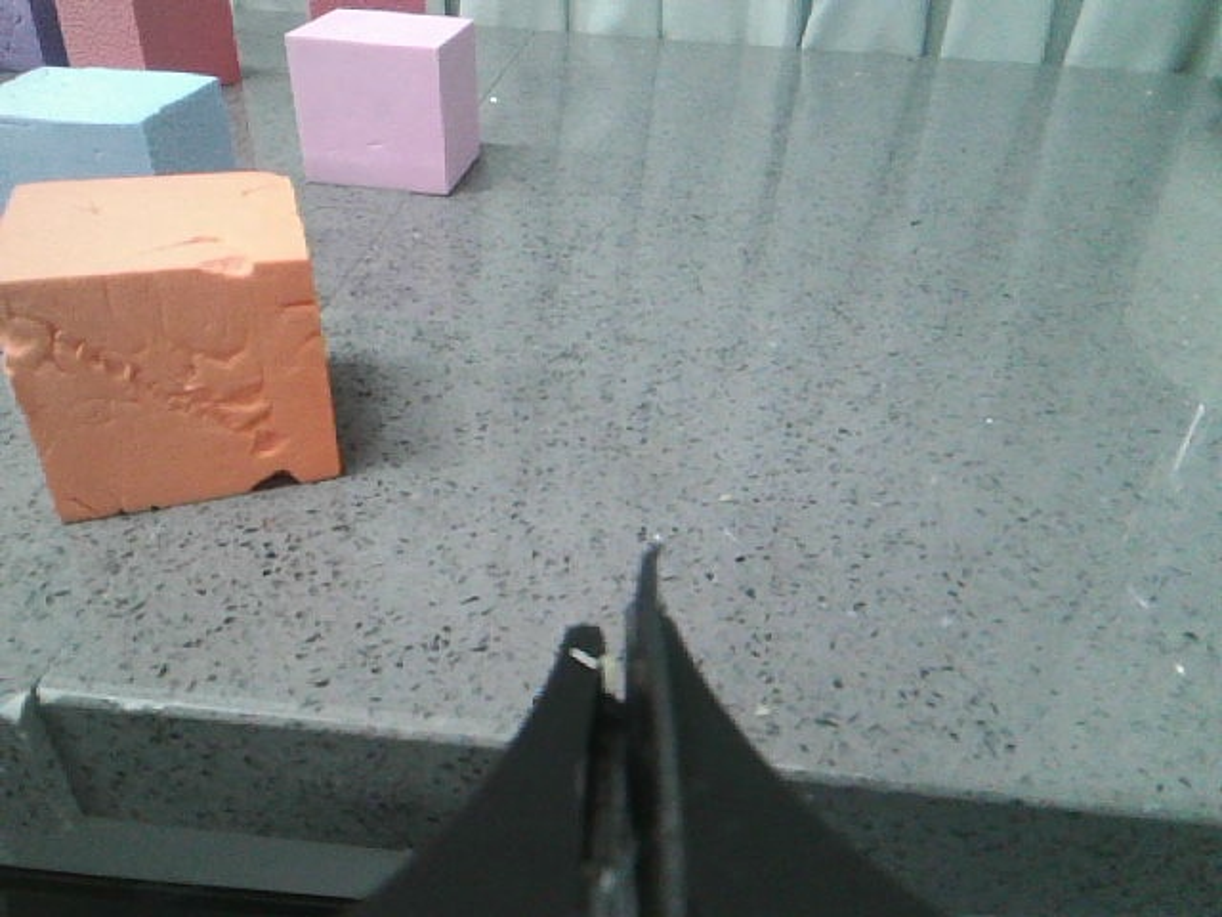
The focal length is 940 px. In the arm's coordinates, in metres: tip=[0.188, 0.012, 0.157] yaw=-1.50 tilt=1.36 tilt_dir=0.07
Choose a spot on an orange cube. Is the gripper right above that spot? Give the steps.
Orange cube: pixel (168, 339)
Where the gripper would land: below the image
Error right in the image ≈ -0.097 m
Error up in the image ≈ 0.101 m
Image right, in the arm's axes = (cos(yaw), sin(yaw)) = (cos(-1.50), sin(-1.50)) = (0.071, -0.997)
Image up, in the arm's axes = (-sin(yaw), cos(yaw)) = (0.997, 0.071)
Move = error right · image right + error up · image up = -0.097 · (0.071, -0.997) + 0.101 · (0.997, 0.071) = (0.094, 0.104) m
New position = tip + move = (0.188, 0.012) + (0.094, 0.104) = (0.282, 0.116) m
Length of the move = √(0.094² + 0.104²) = 0.140 m
Lined up (within 0.02 m)? 0.140 ≥ 0.02, so no
